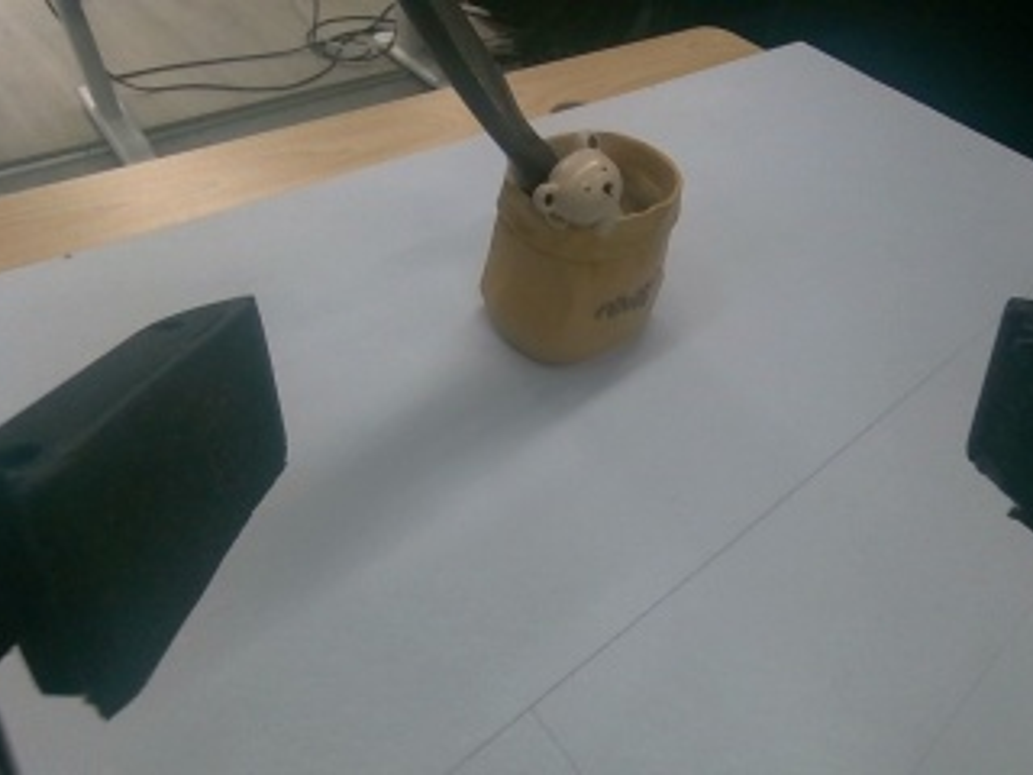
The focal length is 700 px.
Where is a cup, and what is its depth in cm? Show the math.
Position in the image: (569, 279)
Opposite edges: (495, 227), (664, 267)
Apparent span = sqrt((664 - 495)^2 + (267 - 227)^2) = 174 px
Real span: about 7.6 cm
Depth = focal length * real span / apparent span = 700 * 7.6 / 174 = 30.6 cm
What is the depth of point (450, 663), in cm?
22.8
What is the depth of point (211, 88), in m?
1.620
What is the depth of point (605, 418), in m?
0.307
